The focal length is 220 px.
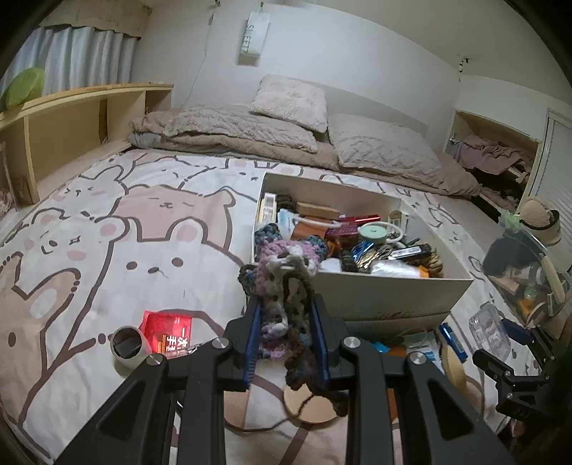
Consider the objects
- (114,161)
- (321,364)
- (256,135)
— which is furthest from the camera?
(256,135)

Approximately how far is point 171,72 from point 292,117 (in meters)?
0.835

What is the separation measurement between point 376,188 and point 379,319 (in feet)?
2.225

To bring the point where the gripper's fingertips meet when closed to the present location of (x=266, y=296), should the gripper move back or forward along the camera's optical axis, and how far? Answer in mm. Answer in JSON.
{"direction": "back", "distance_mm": 21}

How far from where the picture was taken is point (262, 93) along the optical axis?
878 millimetres

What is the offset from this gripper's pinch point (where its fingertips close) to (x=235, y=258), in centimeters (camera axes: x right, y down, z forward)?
(-8.0, -1.2, 23.3)

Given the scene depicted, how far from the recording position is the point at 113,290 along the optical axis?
0.791 feet

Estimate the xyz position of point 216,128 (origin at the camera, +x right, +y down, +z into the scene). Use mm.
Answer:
(-271, -472, 773)

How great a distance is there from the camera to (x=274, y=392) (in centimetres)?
19.2

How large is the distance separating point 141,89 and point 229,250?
3.104 ft

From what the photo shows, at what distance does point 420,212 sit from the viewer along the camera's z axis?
2.283ft

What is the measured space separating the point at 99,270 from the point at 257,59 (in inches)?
50.35

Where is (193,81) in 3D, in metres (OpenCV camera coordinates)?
(-0.528, -0.962, 0.946)

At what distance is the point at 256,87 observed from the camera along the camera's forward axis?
1018 mm

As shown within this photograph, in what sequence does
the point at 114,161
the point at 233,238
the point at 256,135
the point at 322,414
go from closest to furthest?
1. the point at 322,414
2. the point at 233,238
3. the point at 114,161
4. the point at 256,135

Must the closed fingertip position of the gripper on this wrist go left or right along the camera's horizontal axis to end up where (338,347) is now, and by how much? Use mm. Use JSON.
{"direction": "right", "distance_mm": 21}

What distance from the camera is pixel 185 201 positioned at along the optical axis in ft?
1.601

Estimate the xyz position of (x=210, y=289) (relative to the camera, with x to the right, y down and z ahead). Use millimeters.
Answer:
(-105, 63, 298)

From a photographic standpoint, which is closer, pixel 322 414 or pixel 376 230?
pixel 322 414

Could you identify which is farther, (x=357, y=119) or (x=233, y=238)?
(x=357, y=119)

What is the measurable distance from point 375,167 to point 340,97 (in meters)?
0.559

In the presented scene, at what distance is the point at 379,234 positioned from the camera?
336 mm

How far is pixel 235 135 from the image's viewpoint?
79.8 cm

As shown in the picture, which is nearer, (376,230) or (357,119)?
(376,230)

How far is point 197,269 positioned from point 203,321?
0.098 m

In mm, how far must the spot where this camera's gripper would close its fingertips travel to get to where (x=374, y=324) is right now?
169

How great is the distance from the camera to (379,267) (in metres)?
0.266
